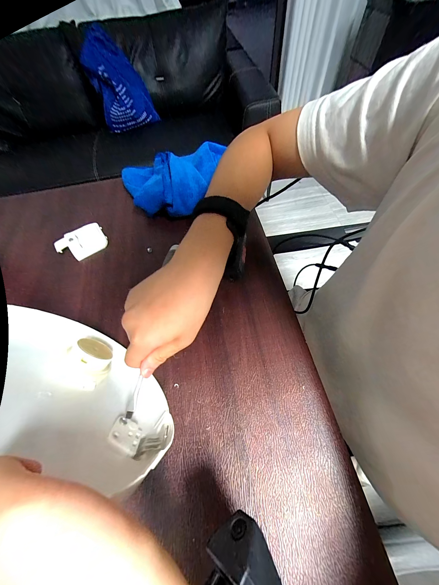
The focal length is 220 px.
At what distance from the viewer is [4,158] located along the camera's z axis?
1.253 metres

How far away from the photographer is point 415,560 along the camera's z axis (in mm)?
253

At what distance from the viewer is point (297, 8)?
1.348 metres

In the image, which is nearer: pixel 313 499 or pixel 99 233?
pixel 313 499

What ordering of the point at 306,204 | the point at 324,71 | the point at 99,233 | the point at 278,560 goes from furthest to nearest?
the point at 324,71
the point at 306,204
the point at 99,233
the point at 278,560

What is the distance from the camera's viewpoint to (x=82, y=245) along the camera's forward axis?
388 mm

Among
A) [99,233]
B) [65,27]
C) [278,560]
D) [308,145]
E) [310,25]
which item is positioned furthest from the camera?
[310,25]

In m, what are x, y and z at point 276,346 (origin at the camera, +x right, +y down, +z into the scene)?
(0.074, 0.070, 0.282)

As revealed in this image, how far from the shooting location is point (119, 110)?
3.576 feet

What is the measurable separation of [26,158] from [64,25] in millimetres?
681

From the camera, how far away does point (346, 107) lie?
212 millimetres

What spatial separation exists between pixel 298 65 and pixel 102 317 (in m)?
2.178

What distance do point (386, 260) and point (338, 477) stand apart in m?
0.220

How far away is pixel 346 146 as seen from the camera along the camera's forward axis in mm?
223

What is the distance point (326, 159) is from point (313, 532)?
1.220 feet

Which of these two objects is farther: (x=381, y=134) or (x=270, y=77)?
(x=270, y=77)

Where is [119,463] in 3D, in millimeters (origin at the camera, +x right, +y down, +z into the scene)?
(-78, 134, 169)

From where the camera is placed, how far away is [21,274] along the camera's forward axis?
1.236ft

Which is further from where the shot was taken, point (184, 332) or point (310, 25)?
point (310, 25)

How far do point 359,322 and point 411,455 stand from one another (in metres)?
0.130

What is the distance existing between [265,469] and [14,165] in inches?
75.58

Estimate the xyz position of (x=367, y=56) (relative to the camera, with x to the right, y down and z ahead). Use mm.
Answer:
(1021, -1631, 1489)

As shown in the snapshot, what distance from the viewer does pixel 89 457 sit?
160 millimetres
